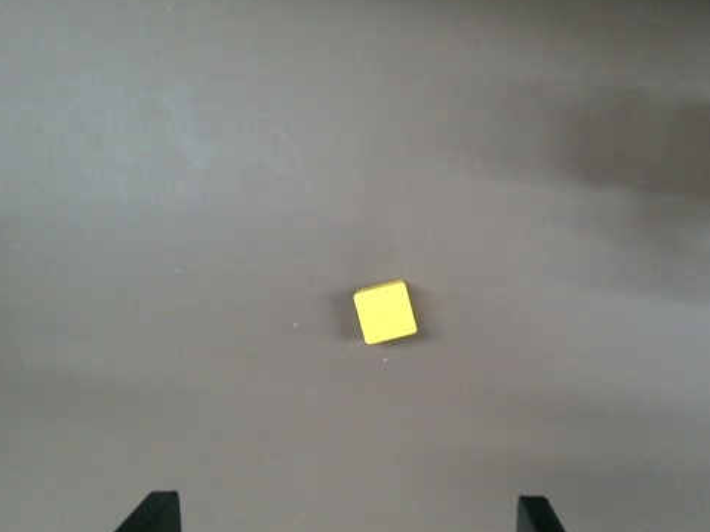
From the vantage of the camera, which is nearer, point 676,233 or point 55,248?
point 676,233

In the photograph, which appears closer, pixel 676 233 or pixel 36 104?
pixel 676 233

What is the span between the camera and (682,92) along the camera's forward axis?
55.4cm

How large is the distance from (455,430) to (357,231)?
0.747 ft

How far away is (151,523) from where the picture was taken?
0.432ft

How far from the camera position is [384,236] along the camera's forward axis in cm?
57.9

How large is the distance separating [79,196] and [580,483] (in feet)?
1.947

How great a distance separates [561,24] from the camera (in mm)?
560

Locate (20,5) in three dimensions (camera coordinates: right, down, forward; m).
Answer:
(-0.326, -0.254, 0.595)

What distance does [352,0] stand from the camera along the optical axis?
573 mm

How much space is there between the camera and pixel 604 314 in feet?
1.856

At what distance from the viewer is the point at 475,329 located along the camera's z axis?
0.576 meters

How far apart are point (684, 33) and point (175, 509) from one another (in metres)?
0.616

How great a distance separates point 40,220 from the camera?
0.602 m

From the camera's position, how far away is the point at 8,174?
60.3 centimetres

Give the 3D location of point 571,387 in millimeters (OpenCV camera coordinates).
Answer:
(223, 125, 570)

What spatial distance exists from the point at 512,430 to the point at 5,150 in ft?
1.926

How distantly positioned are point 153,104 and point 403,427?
0.411 meters

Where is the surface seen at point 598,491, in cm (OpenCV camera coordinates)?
(25.5, 23.7, 57.2)

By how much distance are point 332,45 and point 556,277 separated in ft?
1.049
